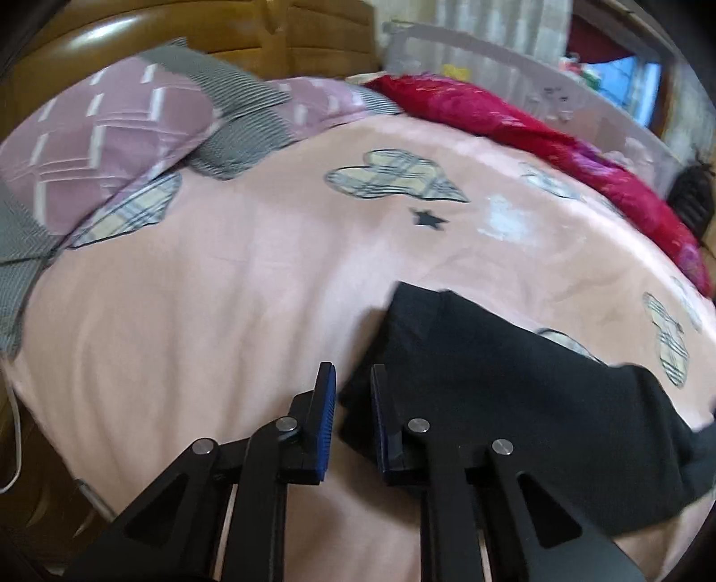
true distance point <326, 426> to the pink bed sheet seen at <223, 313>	15.1 cm
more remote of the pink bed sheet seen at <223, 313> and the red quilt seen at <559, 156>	The red quilt
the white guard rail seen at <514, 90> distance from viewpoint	100.3 cm
